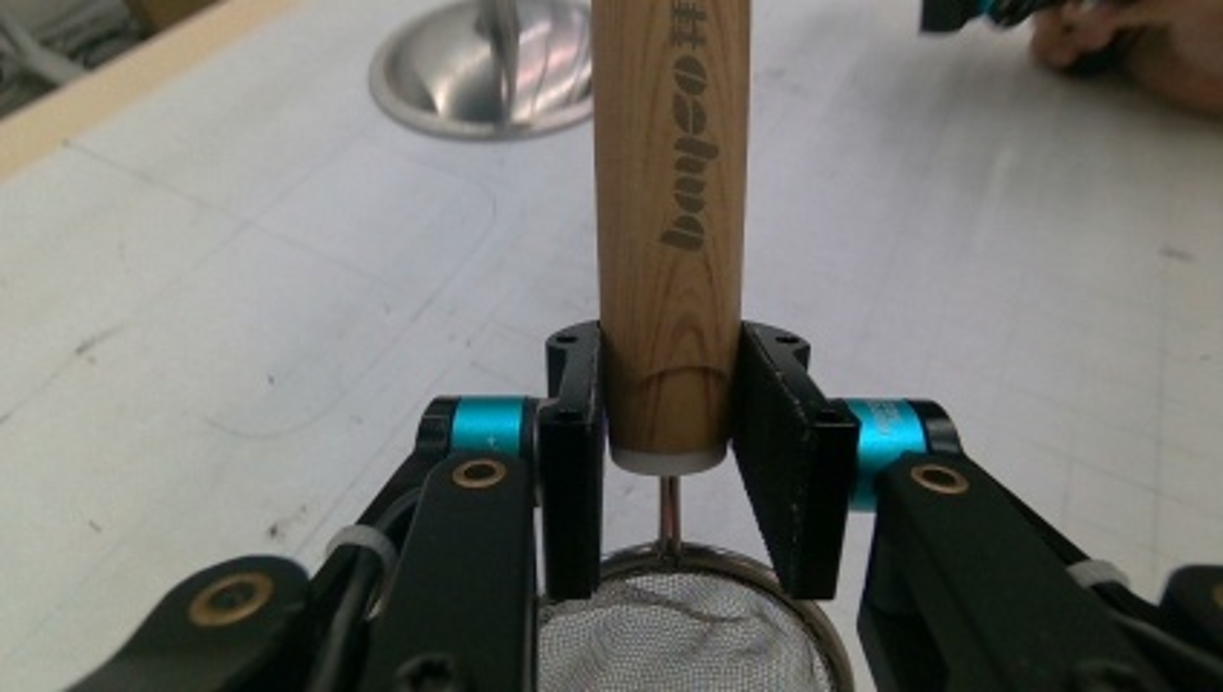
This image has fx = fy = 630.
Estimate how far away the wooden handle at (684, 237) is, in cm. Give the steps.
True size: about 2.0 cm
Edge pixels: (598, 237), (742, 237)
Size in pixels = 742 - 598 = 144 px
Distance from the camera = focal length * true size / size in pixels = 630 * 2.0 / 144 = 8.8 cm
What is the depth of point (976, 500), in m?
0.06
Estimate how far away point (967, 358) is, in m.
0.22
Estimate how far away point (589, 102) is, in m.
0.32
